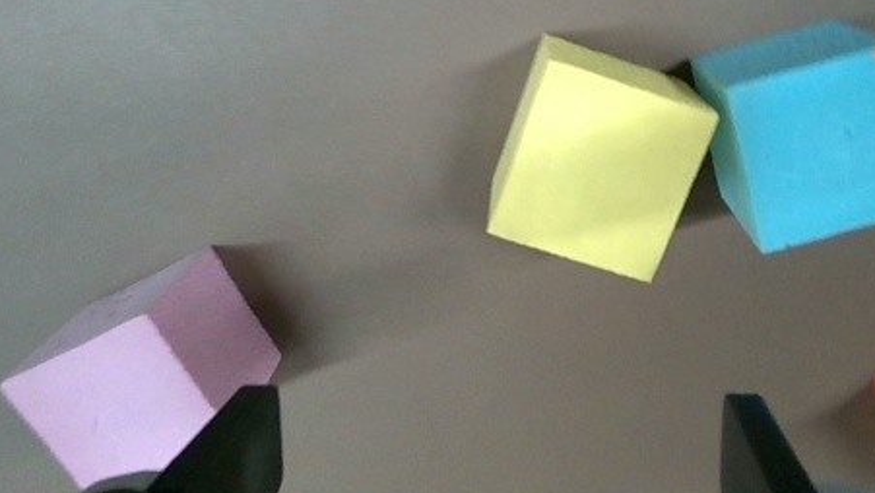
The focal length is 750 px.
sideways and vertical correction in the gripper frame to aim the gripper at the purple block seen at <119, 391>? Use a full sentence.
It's 14.4 centimetres to the left and 3.4 centimetres down in the gripper's frame.
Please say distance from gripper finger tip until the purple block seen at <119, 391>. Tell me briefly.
It measures 17.9 centimetres.
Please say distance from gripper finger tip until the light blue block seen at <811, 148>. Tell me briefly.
It measures 14.4 centimetres.
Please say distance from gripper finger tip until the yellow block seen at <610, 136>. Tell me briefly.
It measures 10.9 centimetres.
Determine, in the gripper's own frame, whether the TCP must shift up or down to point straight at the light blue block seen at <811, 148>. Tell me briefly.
Move up.
